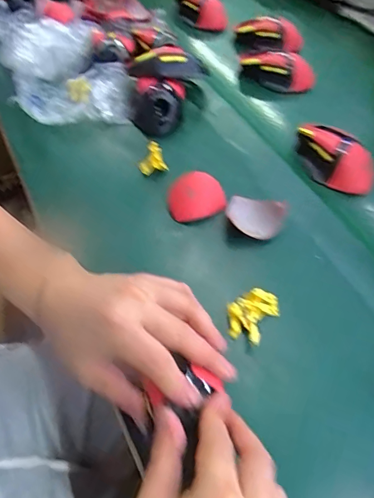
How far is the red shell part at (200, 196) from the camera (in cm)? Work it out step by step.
Opposite edges: (166, 198), (226, 198)
Actual size ~ 6.6 cm
Apparent size = 226 - 166 = 60 px
Focal length ~ 380 px
Distance from the camera = focal length * actual size / apparent size = 380 * 6.6 / 60 = 41.8 cm
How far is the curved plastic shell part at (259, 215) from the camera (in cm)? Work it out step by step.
Opposite edges: (225, 213), (286, 213)
Actual size ~ 6.5 cm
Apparent size = 286 - 225 = 61 px
Distance from the camera = focal length * actual size / apparent size = 380 * 6.5 / 61 = 40.5 cm
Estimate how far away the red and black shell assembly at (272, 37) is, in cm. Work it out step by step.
Opposite edges: (234, 32), (302, 37)
Actual size ~ 12.5 cm
Apparent size = sqrt((302 - 234)**2 + (37 - 32)**2) = 68 px
Distance from the camera = focal length * actual size / apparent size = 380 * 12.5 / 68 = 69.9 cm
